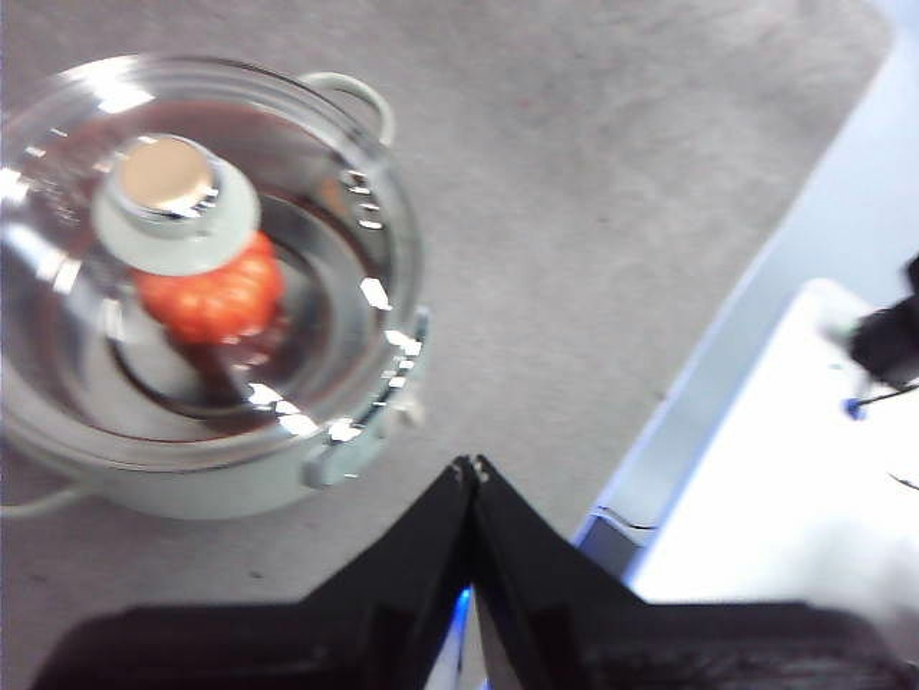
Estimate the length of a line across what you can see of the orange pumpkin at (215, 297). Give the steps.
Real size ~ 7.6 cm
Endpoints: (156, 318), (281, 276)
Size in the image = sqrt((281 - 156)**2 + (318 - 276)**2) = 132 px
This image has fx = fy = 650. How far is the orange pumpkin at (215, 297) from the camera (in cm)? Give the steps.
Depth = focal length * real size / size in the image = 650 * 7.6 / 132 = 37.4 cm
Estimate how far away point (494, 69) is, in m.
0.618
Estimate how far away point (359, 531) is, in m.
0.437
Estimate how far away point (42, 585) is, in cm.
39.4
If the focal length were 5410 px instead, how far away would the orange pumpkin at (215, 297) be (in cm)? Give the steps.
Depth = focal length * real size / size in the image = 5410 * 7.6 / 132 = 311.5 cm
